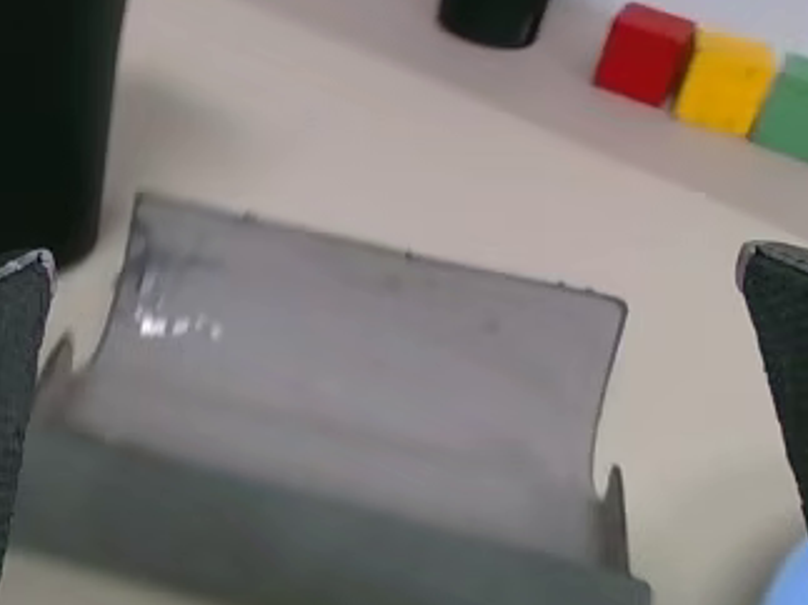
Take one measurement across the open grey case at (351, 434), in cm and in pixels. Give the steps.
True size: about 15.9 cm
Endpoints: (53, 357), (625, 505)
Size in the image = sqrt((625 - 53)^2 + (505 - 357)^2) = 591 px
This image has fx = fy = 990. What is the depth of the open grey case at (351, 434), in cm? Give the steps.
Distance = focal length * true size / size in the image = 990 * 15.9 / 591 = 26.6 cm
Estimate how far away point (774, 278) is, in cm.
9.5
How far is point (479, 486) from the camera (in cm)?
26.1
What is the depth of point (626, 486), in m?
0.272
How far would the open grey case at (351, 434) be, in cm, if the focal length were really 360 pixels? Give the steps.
Distance = focal length * true size / size in the image = 360 * 15.9 / 591 = 9.7 cm
